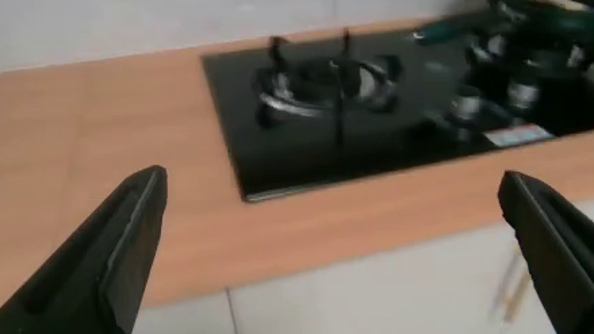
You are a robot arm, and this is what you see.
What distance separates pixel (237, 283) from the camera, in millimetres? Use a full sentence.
The range from the camera to pixel (237, 283) is 418 millimetres.
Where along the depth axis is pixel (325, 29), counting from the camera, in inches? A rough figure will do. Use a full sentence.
The z-distance from the camera to pixel (325, 29) is 37 inches.
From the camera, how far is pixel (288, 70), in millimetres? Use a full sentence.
Along the camera's viewing axis, pixel (288, 70) is 710 millimetres out.
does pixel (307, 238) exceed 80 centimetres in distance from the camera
no
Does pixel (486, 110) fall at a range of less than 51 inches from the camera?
yes
